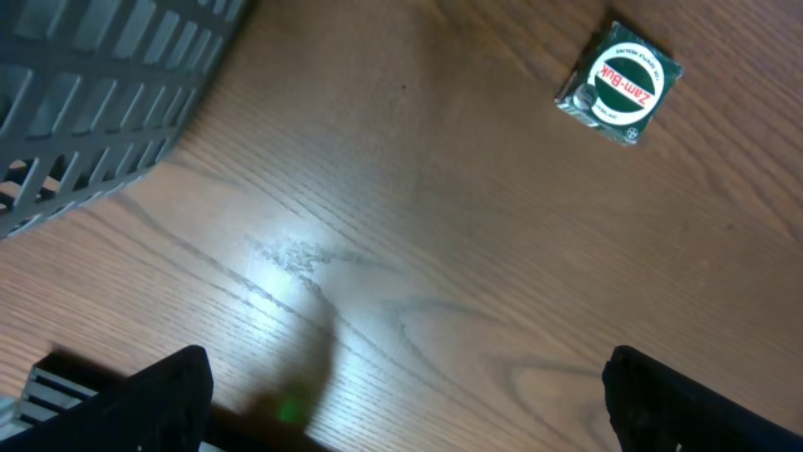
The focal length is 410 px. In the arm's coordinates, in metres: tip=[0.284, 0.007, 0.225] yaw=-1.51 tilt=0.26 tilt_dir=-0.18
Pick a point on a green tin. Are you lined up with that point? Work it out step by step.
Green tin: at (611, 94)
Spot straight below the gripper: (385, 208)
Gap right in the image ≈ 0.162 m
Gap up in the image ≈ 0.087 m
Image right, in the arm's axes = (cos(yaw), sin(yaw)) = (cos(-1.51), sin(-1.51)) = (0.061, -0.998)
Image up, in the arm's axes = (-sin(yaw), cos(yaw)) = (0.998, 0.061)
Move = gap right × image right + gap up × image up = 0.162 × (0.061, -0.998) + 0.087 × (0.998, 0.061) = (0.097, -0.156) m
Target = tip + move = (0.284, 0.007) + (0.097, -0.156) = (0.381, -0.149) m
Distance to move = √(0.097² + (-0.156)²) = 0.184 m
Lined up (within 0.02 m)? 0.184 ≥ 0.02, so no
